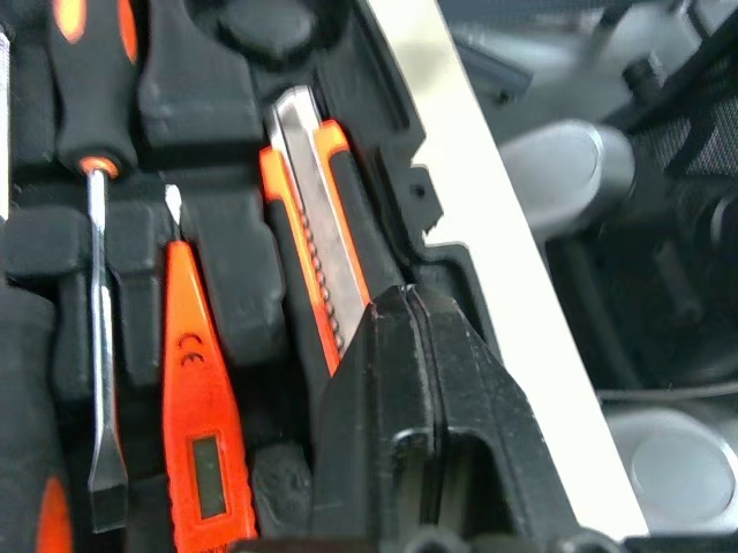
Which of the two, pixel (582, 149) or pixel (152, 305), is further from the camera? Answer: Pixel (582, 149).
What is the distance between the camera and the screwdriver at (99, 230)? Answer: 4.7 inches.
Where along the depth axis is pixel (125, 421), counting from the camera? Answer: 4.3 inches.
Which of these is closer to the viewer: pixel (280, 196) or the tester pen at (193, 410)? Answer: The tester pen at (193, 410).
